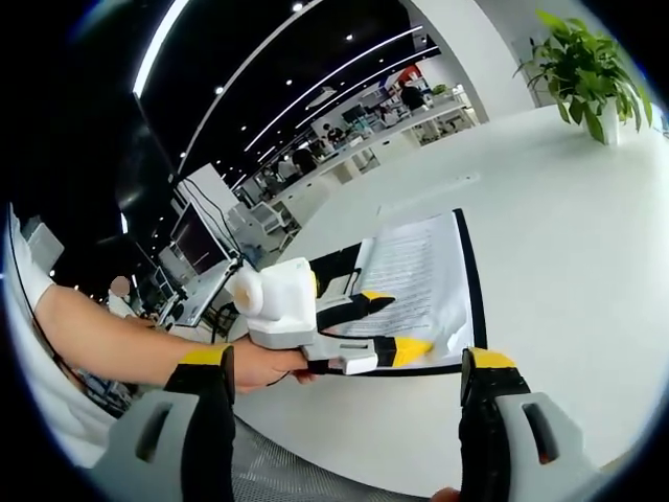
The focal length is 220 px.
What's the depth to the spot at <182, 231>? Give it in cm.
=> 65.5 cm
Along the optical axis, what's the offset from the spot at <299, 407> to the spot at <244, 225>? Give it in cm.
=> 339.6 cm
Which object, the spot at <456, 272> or the spot at <406, 174>, has more distance to the camera?
=> the spot at <406, 174>
Distance from camera: which is greater, the spot at <500, 410> or the spot at <394, 170>?
=> the spot at <394, 170>
The spot at <456, 272> is how far from the spot at <500, 410>? Give it in cm.
=> 23.2 cm
How much is the distance from the spot at <244, 225> to the spot at <406, 174>? Give it in cm.
=> 353.4 cm
The spot at <394, 170> from the spot at <182, 231>, distance? Give it in cm.
=> 87.8 cm
